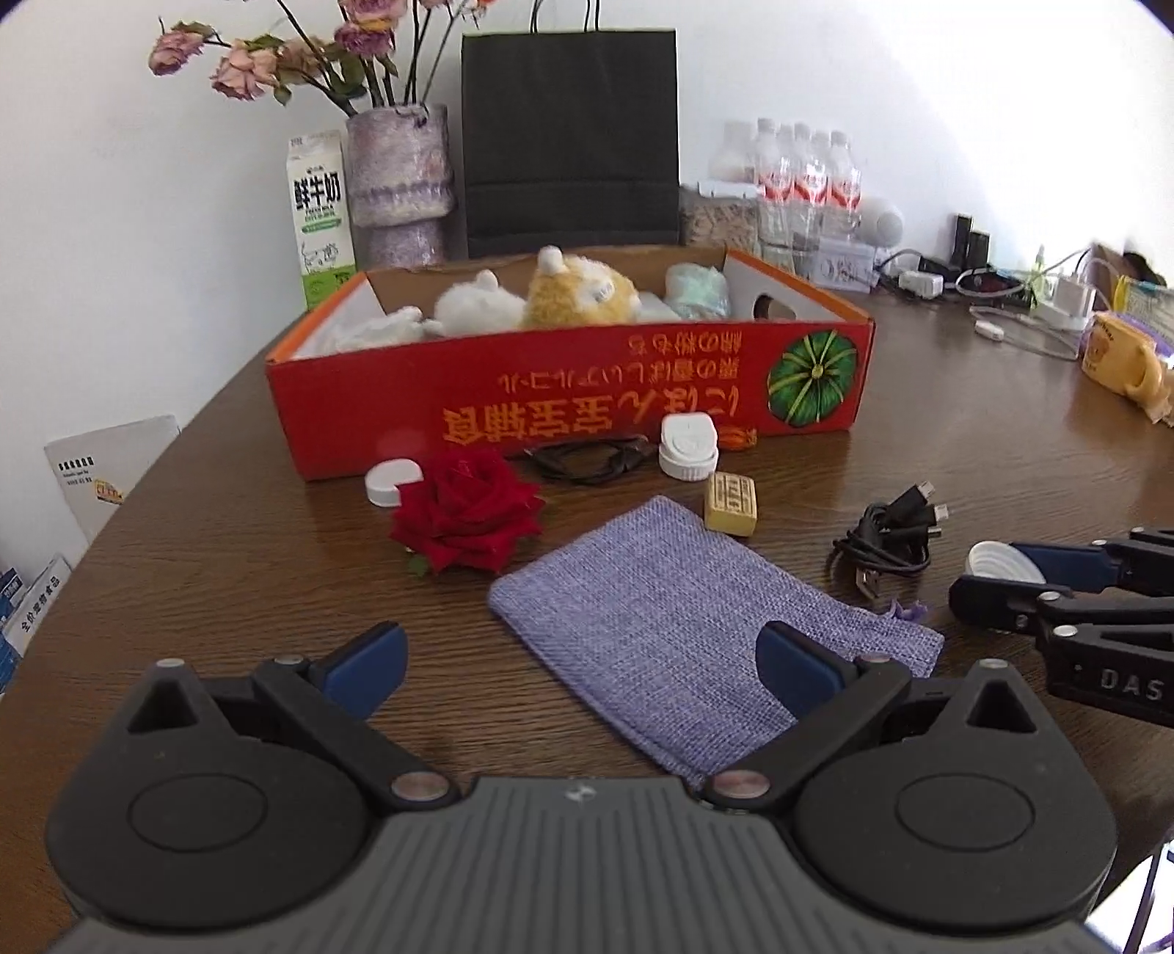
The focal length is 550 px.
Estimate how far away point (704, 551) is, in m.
0.222
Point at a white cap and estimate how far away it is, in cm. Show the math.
Location: (687, 435)
Endpoints: (688, 413), (688, 481)
Span in pixels = 481 - 413 = 68 px
Actual span: about 3.5 cm
Depth = focal length * actual span / span in pixels = 550 * 3.5 / 68 = 28.3 cm
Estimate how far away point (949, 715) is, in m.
0.067
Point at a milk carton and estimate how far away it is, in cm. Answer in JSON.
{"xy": [315, 157], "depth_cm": 52.6}
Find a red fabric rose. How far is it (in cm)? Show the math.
Location: (470, 508)
Endpoints: (427, 559), (509, 464)
Span in pixels = sqrt((509 - 427)^2 + (559 - 464)^2) = 125 px
Actual span: about 5.1 cm
Depth = focal length * actual span / span in pixels = 550 * 5.1 / 125 = 22.4 cm
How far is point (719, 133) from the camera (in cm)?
64.3
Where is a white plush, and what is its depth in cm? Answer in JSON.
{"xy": [478, 306], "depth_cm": 30.4}
